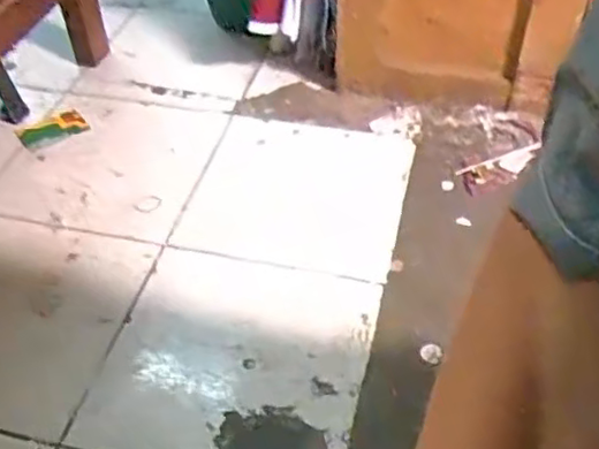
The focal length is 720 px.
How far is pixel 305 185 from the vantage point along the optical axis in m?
1.004

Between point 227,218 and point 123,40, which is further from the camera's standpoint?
point 123,40

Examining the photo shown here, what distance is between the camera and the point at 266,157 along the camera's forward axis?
3.416 feet

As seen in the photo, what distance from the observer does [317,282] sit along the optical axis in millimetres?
884

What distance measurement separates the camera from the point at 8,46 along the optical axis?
1.109 m

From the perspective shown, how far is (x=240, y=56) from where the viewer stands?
117.1 cm

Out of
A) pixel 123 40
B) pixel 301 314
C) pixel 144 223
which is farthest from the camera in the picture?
pixel 123 40

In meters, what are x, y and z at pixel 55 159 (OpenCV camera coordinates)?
(-0.348, -0.093, 1.022)

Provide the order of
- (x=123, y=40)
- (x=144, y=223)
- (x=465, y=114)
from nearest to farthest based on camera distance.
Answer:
(x=144, y=223)
(x=465, y=114)
(x=123, y=40)

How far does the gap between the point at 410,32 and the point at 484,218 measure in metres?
0.291

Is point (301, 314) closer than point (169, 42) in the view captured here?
Yes

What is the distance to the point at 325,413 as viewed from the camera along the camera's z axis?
0.756 meters

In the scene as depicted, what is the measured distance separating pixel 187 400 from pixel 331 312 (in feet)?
0.645

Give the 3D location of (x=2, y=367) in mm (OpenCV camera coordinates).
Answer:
(-325, 157, 783)

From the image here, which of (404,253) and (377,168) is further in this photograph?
(377,168)

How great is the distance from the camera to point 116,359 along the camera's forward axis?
2.639 ft

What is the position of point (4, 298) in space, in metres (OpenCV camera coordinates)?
(-0.349, 0.088, 0.846)

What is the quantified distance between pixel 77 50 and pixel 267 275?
55.6cm

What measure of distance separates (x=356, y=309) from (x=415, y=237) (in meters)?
0.137

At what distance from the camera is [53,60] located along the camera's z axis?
1146 mm

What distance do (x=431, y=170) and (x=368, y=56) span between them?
19.8 cm

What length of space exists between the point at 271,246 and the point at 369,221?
0.456ft

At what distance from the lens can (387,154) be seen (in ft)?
3.403
